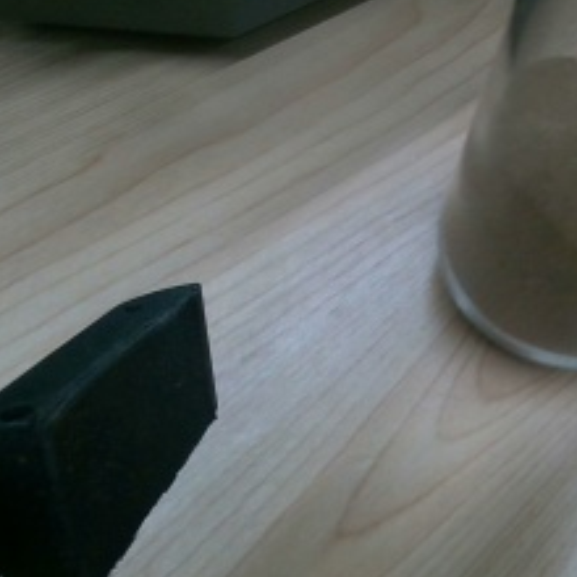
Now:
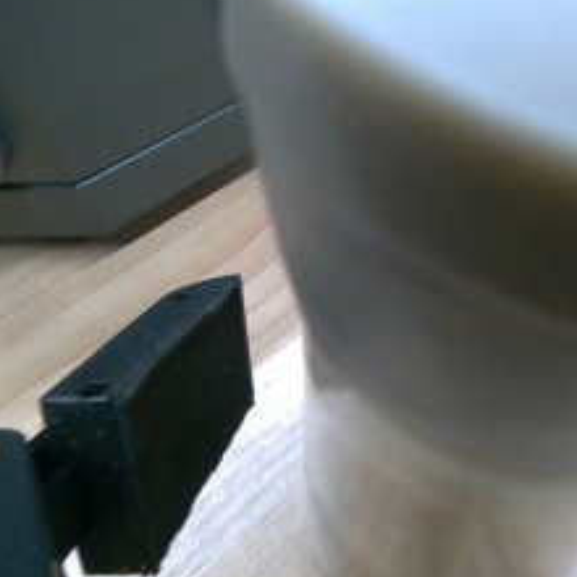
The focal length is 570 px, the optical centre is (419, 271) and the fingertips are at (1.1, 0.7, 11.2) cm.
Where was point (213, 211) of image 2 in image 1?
[332, 34]
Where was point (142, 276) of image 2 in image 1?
[263, 84]
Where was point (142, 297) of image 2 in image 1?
[263, 102]
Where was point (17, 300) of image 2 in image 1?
[151, 94]
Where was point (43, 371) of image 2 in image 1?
[182, 151]
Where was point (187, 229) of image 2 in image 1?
[301, 50]
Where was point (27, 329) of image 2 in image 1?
[163, 117]
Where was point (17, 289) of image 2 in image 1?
[150, 86]
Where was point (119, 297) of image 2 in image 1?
[242, 101]
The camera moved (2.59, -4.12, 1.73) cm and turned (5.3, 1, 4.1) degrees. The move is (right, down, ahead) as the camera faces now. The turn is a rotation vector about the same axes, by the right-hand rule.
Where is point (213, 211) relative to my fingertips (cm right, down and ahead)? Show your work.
Same point in image 1: (332, 34)
Lens distortion: small
Without the rotation = (332, 34) rotated by (-5.3, -1, -4.1) degrees = (310, 100)
Disparity in y = 100 - 211 = -111 px
Pixels from centre = 100 - 271 = -171 px
Depth = (focal length * move down - pixels from centre * move ahead) / disparity = (570 * (-4.12) - (-171) * 1.73) / (-111) = (-2348.4 - (-295.83)) / (-111) = -2052.57 / (-111) = 18.5 cm
Right of the camera = (x - centre x) * depth / focal length = (213 - 419) * 18.5 / 570 = -6.7 cm
Down from the camera = (y - centre y) * depth / focal length = (211 - 271) * 18.5 / 570 = -1.9 cm
Offset = (right, down, depth) - fingertips = (-6.7, -1.9, 18.5) - (1.1, 0.7, 11.2) = (-7.8, -2.6, 7.3) cm
Between the fingers? no
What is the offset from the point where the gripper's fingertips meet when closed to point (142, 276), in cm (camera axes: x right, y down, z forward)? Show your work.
Same point in image 1: (263, 84)
Lens distortion: small
Without the rotation = (263, 84) rotated by (-5.3, -1, -4.1) degrees = (245, 152)
Disparity in y = 152 - 276 = -124 px
Pixels from centre = 152 - 271 = -119 px
Depth = (focal length * move down - pixels from centre * move ahead) / disparity = (570 * (-4.12) - (-119) * 1.73) / (-124) = (-2348.4 - (-205.87)) / (-124) = -2142.53 / (-124) = 17.3 cm
Right of the camera = (x - centre x) * depth / focal length = (142 - 419) * 17.3 / 570 = -8.4 cm
Down from the camera = (y - centre y) * depth / focal length = (276 - 271) * 17.3 / 570 = 0.2 cm
Offset = (right, down, depth) - fingertips = (-8.4, 0.2, 17.3) - (1.1, 0.7, 11.2) = (-9.5, -0.5, 6.1) cm
Between the fingers? no
